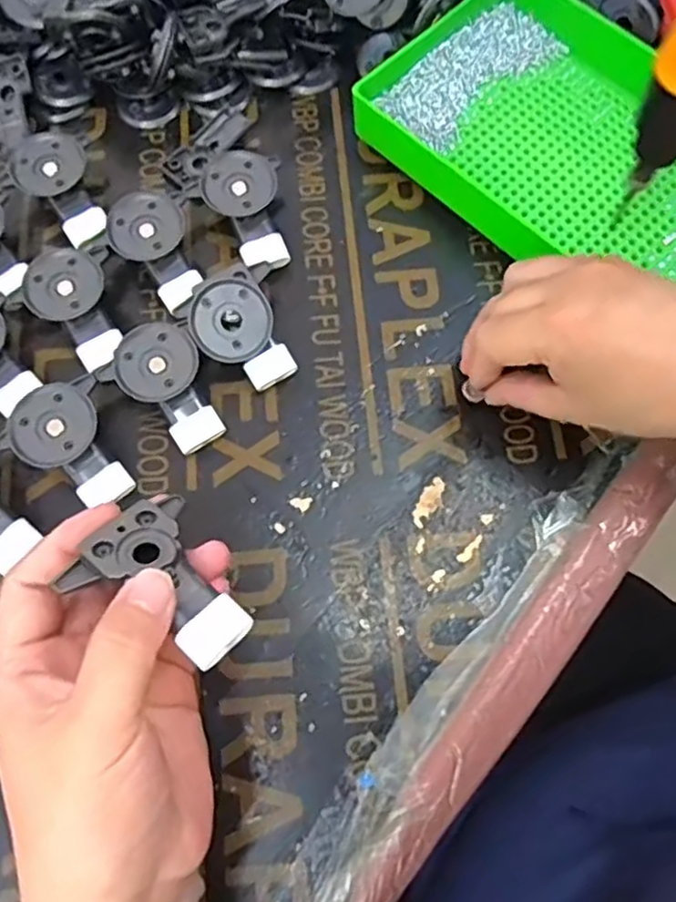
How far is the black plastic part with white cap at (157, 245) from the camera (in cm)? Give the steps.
Endpoints: (113, 204), (193, 295)
Physical size ~ 6.9 cm
Size in pixels = sqrt((193 - 113)**2 + (295 - 204)**2) = 121 px
Focal length ~ 660 px
Distance = focal length * physical size / size in pixels = 660 * 6.9 / 121 = 37.6 cm
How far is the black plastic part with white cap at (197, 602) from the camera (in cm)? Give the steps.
Endpoints: (89, 537), (252, 628)
Physical size ~ 7.2 cm
Size in pixels = sqrt((252 - 89)**2 + (628 - 537)**2) = 187 px
Distance = focal length * physical size / size in pixels = 660 * 7.2 / 187 = 25.4 cm
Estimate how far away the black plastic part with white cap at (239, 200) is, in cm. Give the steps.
Endpoints: (233, 149), (253, 268)
Physical size ~ 7.0 cm
Size in pixels = sqrt((253 - 233)**2 + (268 - 149)**2) = 121 px
Distance = focal length * physical size / size in pixels = 660 * 7.0 / 121 = 38.2 cm
